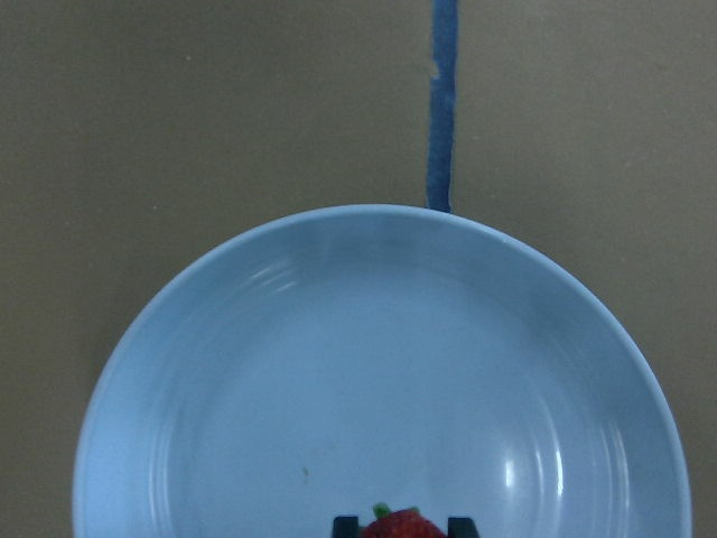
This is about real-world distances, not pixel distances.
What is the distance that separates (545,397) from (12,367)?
20.2 cm

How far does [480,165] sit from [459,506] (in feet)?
0.41

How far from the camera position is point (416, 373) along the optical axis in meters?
0.19

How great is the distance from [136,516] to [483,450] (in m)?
0.13

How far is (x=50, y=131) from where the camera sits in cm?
20.2

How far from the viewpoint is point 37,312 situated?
0.20 metres

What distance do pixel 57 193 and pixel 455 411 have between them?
17.3cm

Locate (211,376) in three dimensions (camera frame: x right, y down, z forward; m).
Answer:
(-0.054, 0.040, 0.189)

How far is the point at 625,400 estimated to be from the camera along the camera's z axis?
6.68 inches

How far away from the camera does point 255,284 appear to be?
0.596 feet

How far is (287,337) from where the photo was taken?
191 millimetres

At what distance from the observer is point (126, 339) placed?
173 millimetres

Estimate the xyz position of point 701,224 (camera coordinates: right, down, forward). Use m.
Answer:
(0.123, -0.015, 0.186)

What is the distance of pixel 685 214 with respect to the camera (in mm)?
187

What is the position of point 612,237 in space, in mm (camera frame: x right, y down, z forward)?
(92, -11, 188)

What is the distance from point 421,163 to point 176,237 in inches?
3.83

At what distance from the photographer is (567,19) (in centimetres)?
19.0

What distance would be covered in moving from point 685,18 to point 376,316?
15.6 cm
